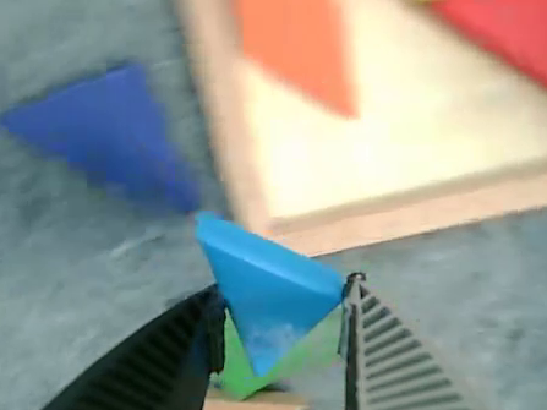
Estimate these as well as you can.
Question: From the camera's point of view, which is nearer: pixel (180,399) or pixel (196,147)?
Answer: pixel (180,399)

Question: Please tell me the depth of pixel (59,173) as seen from the camera. (Unit: meters) Digits only.
Answer: 0.172

Question: Measure the straight-line distance from pixel (59,173) to pixel (357,164). (Unit: meters) Digits only.
Answer: 0.093

